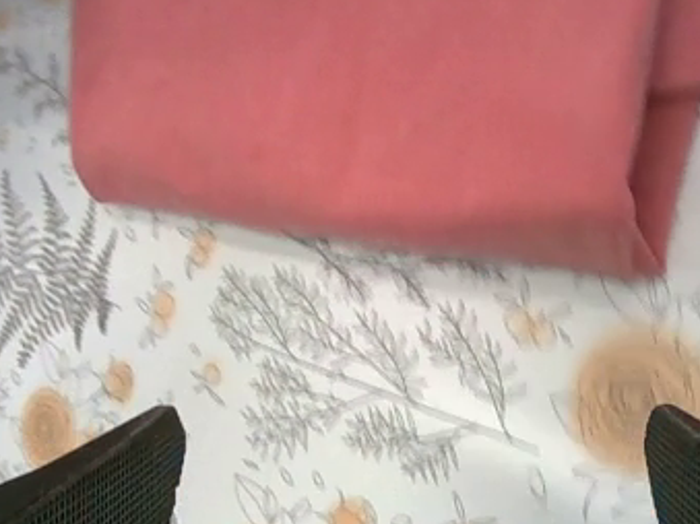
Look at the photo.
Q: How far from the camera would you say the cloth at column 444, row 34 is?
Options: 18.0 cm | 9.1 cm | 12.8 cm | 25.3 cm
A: 25.3 cm
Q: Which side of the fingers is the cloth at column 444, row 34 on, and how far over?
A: right 0.8 cm
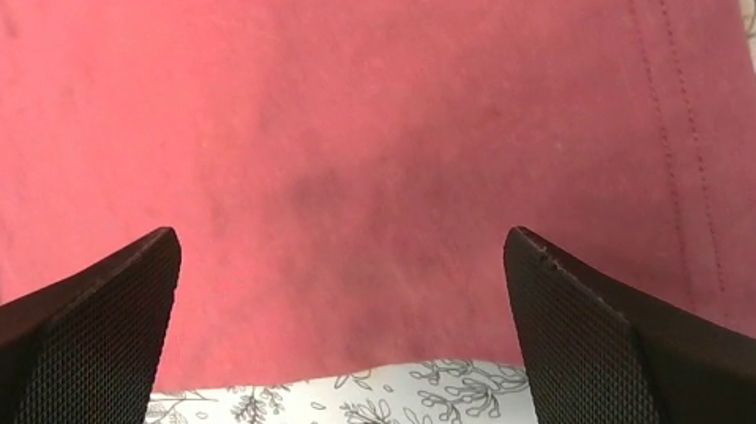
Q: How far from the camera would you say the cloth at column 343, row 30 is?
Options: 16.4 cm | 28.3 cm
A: 16.4 cm
